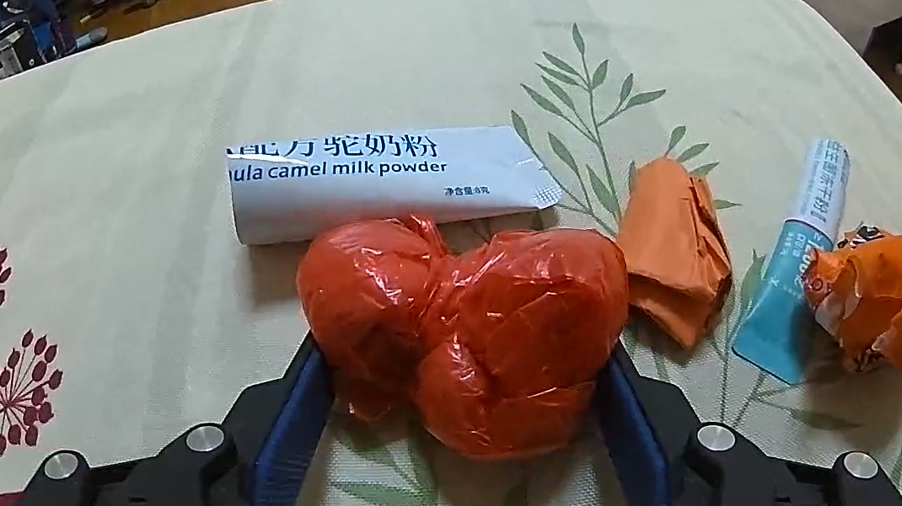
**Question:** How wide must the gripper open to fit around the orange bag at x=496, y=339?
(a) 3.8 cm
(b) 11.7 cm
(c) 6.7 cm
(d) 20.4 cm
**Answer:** (a) 3.8 cm

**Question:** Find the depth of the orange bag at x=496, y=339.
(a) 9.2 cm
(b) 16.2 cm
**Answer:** (a) 9.2 cm

